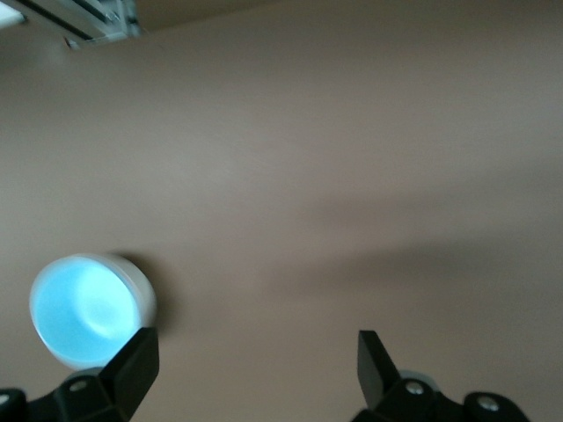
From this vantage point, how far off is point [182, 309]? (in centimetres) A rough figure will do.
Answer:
41
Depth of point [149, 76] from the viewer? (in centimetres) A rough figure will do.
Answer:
39
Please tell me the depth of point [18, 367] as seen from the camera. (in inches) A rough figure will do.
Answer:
17
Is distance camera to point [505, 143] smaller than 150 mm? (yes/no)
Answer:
No
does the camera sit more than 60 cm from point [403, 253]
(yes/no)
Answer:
No
